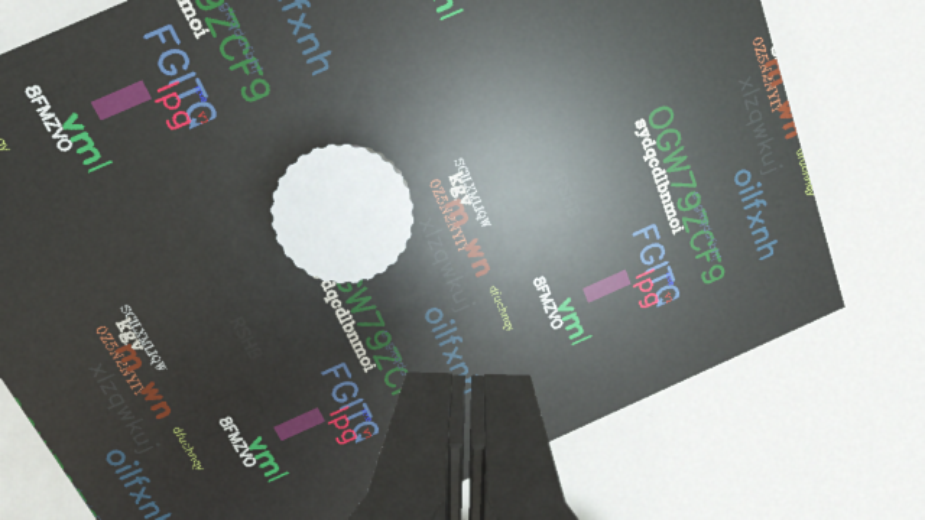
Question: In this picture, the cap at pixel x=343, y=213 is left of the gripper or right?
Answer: left

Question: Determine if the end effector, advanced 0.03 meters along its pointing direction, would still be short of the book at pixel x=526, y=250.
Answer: yes

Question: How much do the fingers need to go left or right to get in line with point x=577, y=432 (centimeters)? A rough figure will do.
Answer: right 4 centimeters

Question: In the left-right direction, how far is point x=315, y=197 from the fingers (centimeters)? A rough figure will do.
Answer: left 3 centimeters

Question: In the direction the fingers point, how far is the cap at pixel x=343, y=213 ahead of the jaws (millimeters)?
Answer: 31 millimeters

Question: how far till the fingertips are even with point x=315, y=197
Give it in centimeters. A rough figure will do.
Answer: 3 centimeters

